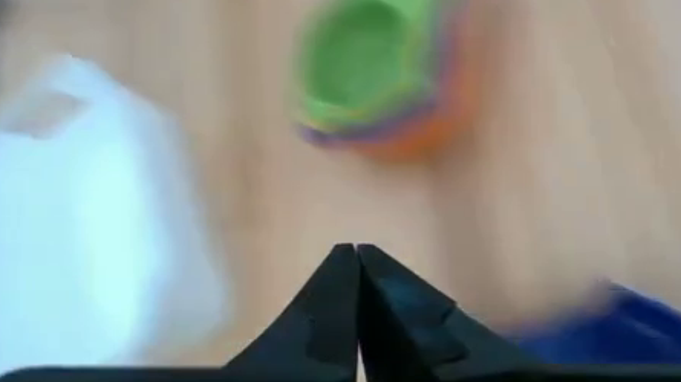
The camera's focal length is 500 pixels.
the spot at <161, 25> camera range: 403 millimetres
the spot at <488, 358> depth estimate: 62 millimetres
further back: the spot at <236, 284> or the spot at <368, 38>: the spot at <236, 284>
straight-line distance the spot at <346, 46> to the spot at <236, 284>: 166 millimetres
greater camera distance (the spot at <346, 46>, the spot at <469, 2>): the spot at <469, 2>
